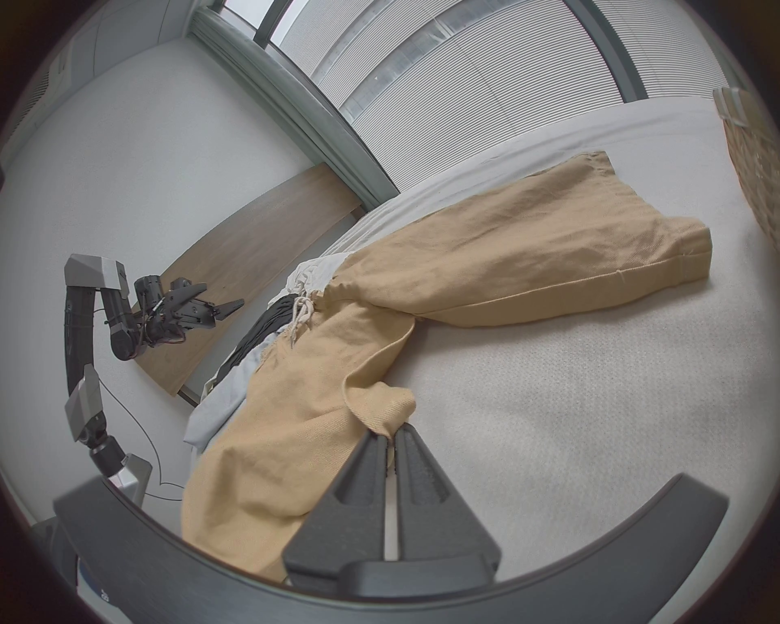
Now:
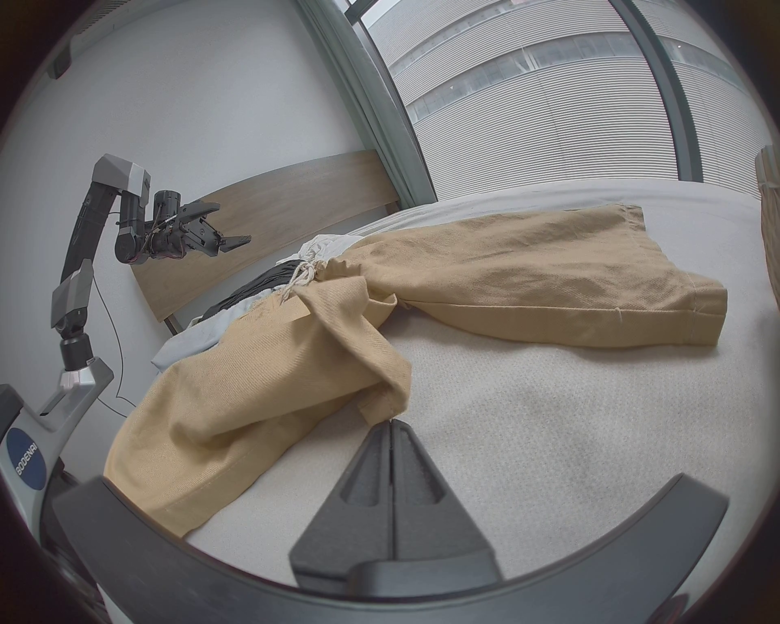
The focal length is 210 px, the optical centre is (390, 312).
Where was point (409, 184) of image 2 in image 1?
[367, 184]
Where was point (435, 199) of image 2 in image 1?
[397, 191]
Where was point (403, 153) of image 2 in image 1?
[352, 157]
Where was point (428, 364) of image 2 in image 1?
[465, 365]
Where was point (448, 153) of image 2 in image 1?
[395, 143]
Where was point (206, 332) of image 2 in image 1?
[226, 394]
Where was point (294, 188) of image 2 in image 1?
[259, 225]
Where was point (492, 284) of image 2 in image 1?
[502, 276]
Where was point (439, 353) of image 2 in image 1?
[471, 352]
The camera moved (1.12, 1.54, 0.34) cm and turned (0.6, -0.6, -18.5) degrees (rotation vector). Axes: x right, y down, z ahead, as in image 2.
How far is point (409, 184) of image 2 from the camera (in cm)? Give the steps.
Match in image 1: (367, 184)
Lens distortion: too large to triangulate
Depth ~ 118.6 cm
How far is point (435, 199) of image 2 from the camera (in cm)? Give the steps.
Match in image 1: (397, 191)
Lens distortion: too large to triangulate
Depth ~ 118.2 cm
